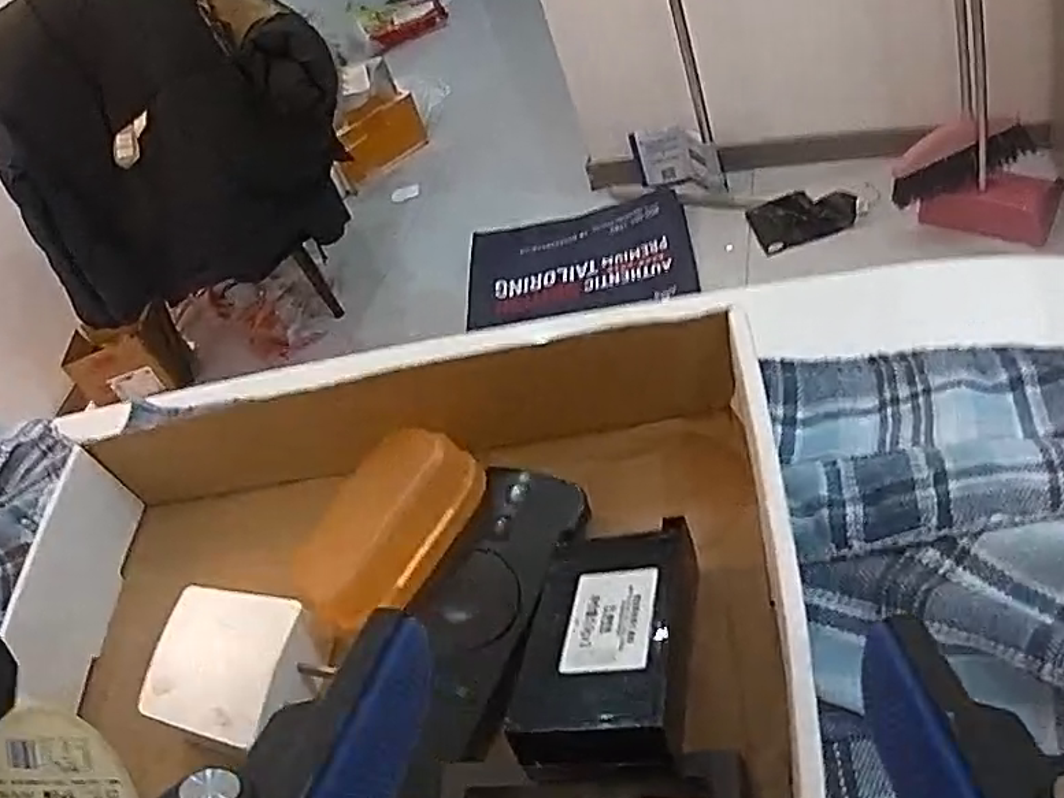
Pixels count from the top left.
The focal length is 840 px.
the black labelled adapter at [622, 645] distance from the shallow cardboard box at [757, 460]	53 millimetres
spatial distance the round tan tin at [60, 775] to the orange soap bar at [389, 529]	115 millimetres
range the white charger block at [225, 679] to the black remote at [512, 576]	88 millimetres
width of the black labelled adapter	37 millimetres
